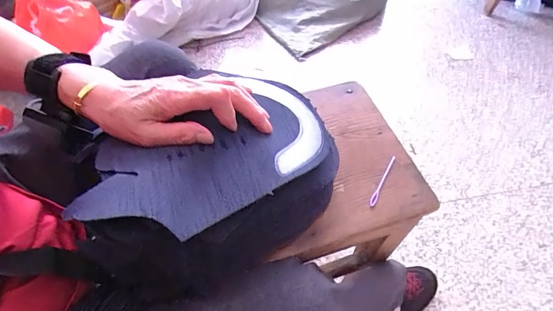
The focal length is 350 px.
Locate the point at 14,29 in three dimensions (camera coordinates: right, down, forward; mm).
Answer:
(-256, -123, 340)

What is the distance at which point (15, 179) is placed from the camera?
40.4cm

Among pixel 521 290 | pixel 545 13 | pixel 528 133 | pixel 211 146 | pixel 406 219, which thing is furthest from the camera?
pixel 545 13

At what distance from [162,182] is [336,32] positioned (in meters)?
1.077

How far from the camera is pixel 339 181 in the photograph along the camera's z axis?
17.13 inches

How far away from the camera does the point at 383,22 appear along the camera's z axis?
1326mm

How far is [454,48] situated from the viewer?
1.266m

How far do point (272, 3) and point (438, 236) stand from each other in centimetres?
88.7

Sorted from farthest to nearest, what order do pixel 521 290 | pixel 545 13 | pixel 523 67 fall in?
pixel 545 13 → pixel 523 67 → pixel 521 290

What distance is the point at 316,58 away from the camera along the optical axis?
1.175m

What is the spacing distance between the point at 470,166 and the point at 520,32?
2.520 feet

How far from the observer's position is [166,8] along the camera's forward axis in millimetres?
995

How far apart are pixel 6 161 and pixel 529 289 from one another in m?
0.998

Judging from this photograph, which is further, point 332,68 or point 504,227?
point 332,68

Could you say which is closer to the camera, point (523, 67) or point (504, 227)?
point (504, 227)

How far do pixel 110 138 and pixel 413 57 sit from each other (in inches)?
45.68

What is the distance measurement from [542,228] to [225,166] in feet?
2.991

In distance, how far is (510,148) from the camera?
102.0cm

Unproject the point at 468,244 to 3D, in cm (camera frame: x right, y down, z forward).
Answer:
(46.4, 21.6, 84.1)

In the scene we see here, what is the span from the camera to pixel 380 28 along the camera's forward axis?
1.317m

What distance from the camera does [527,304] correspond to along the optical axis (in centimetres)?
75.8

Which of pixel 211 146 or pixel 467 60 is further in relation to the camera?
pixel 467 60

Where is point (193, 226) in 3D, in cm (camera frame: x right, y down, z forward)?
(-6.4, 5.4, 26.6)
